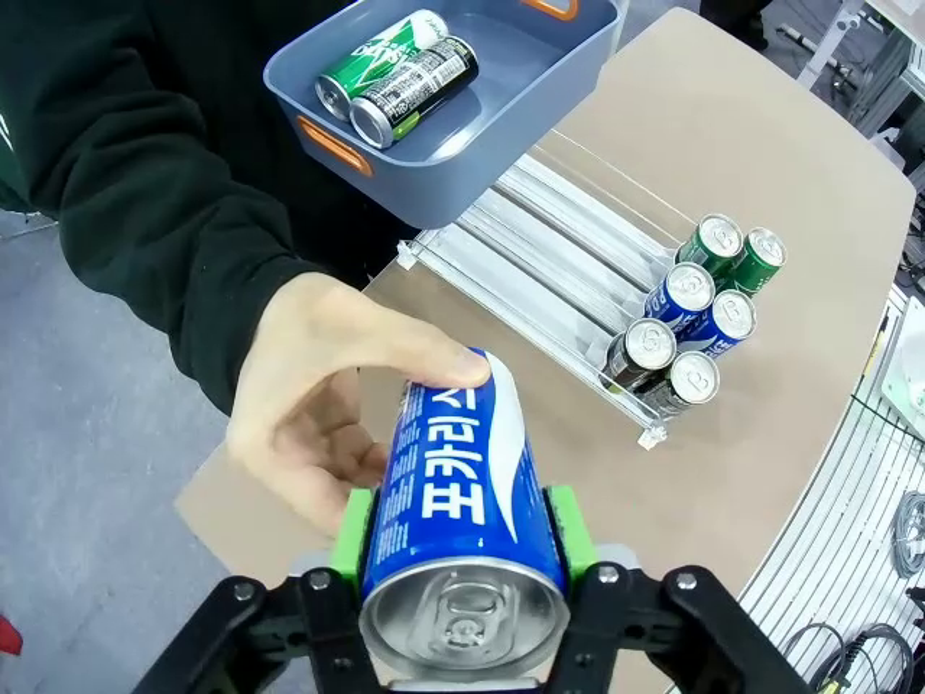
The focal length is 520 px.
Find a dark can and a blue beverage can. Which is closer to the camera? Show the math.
Dark can: pixel (390, 109), depth ≈ 38.3 cm
Blue beverage can: pixel (464, 579), depth ≈ 10.4 cm
Comparison: 10.4 < 38.3
Closer to the camera: blue beverage can
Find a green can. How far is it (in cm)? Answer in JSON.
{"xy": [762, 256], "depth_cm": 47.9}
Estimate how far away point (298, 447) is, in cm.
21.3
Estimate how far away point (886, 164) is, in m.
0.704
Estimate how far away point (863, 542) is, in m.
0.646
